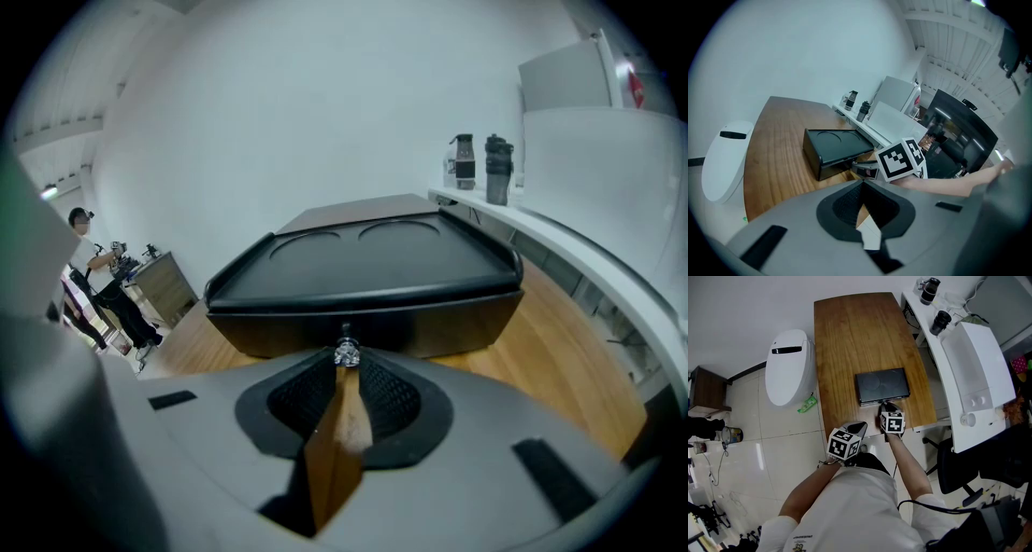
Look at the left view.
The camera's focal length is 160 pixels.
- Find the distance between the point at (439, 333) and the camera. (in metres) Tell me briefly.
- It's about 0.109 m away.
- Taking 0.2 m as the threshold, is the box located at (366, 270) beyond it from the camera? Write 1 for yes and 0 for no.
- 0
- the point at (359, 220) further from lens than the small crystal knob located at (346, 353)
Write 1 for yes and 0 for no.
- 1
